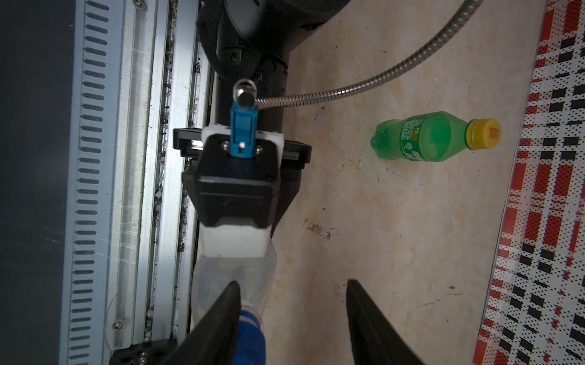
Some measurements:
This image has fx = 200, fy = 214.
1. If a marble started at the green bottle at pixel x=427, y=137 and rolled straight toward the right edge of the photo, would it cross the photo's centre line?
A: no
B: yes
A
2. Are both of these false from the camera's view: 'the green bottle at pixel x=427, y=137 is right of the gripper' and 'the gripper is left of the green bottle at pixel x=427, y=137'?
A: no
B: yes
A
